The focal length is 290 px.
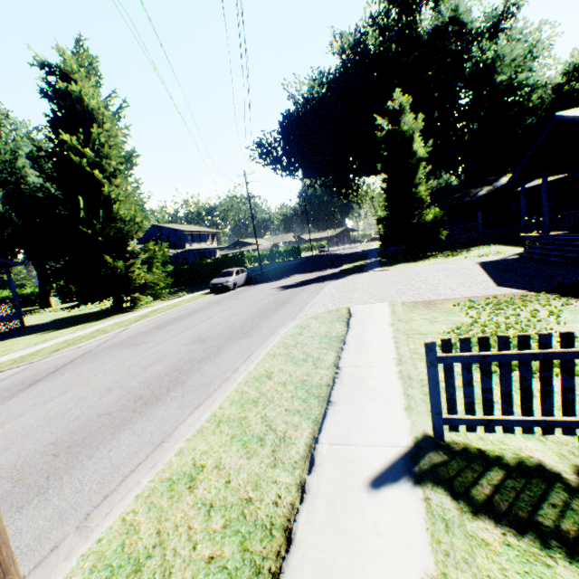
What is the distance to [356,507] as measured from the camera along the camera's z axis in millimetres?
2791

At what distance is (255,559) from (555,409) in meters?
4.46

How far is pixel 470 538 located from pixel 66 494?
4.62 metres

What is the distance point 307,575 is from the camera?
7.48 feet

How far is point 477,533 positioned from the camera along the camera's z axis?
2527 mm

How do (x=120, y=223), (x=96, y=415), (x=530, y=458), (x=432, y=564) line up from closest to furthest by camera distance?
(x=432, y=564) < (x=530, y=458) < (x=96, y=415) < (x=120, y=223)

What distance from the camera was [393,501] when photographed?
279cm

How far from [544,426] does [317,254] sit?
60.2m

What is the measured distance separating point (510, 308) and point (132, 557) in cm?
952

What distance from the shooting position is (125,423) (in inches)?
206

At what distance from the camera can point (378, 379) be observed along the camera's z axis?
515cm

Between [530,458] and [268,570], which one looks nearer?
[268,570]

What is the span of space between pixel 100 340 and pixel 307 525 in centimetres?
1289

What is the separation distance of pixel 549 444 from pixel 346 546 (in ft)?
9.62

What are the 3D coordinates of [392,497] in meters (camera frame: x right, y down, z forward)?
(1.01, 2.03, 2.84)

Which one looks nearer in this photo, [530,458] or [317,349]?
[530,458]

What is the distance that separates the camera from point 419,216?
85.7 ft

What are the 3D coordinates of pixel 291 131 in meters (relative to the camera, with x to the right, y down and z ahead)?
(0.36, -24.83, 45.53)

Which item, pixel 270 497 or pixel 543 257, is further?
pixel 543 257

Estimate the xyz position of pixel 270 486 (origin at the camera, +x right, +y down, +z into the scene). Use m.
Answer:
(-0.20, 2.17, 3.19)

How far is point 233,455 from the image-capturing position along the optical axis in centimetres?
378

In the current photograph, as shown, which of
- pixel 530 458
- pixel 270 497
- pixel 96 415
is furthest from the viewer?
pixel 96 415

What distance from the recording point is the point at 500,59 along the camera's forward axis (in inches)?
1379
